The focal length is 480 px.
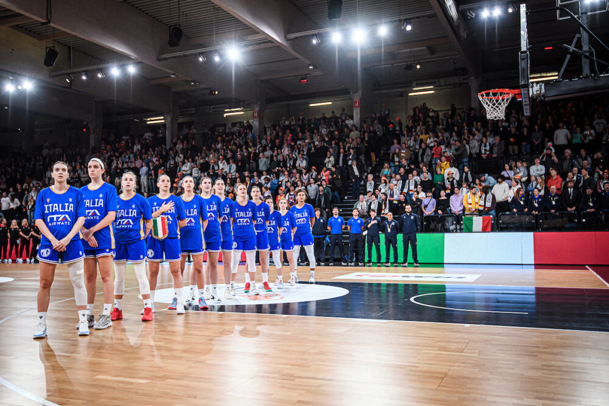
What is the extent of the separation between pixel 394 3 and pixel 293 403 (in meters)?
17.5

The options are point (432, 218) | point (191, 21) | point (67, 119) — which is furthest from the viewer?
point (67, 119)

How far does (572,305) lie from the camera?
7250mm

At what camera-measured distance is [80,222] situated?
552 centimetres

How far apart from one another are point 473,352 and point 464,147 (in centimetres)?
1529

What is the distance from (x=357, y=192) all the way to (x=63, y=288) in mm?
12138

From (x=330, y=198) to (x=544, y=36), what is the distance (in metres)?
12.5

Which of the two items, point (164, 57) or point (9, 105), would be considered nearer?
point (164, 57)

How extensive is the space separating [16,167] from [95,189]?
27281 millimetres

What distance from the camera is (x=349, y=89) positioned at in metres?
25.0

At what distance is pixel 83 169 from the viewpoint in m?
27.2

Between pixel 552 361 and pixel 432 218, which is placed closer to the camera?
pixel 552 361

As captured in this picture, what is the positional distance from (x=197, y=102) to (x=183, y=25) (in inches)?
466

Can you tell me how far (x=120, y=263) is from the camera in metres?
6.39

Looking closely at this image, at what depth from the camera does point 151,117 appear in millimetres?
32906

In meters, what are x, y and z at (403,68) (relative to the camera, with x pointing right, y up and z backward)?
(5.33, 7.25, -25.91)

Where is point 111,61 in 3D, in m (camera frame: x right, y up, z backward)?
(-8.75, 6.40, -21.78)

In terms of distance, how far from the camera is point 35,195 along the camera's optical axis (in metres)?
22.9

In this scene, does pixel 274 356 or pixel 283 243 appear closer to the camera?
pixel 274 356

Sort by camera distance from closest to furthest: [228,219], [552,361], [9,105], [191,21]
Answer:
[552,361], [228,219], [191,21], [9,105]

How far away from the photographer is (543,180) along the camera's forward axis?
15273 millimetres

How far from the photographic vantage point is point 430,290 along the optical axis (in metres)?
9.27

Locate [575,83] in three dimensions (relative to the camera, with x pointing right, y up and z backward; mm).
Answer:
(4986, 2194, -8844)
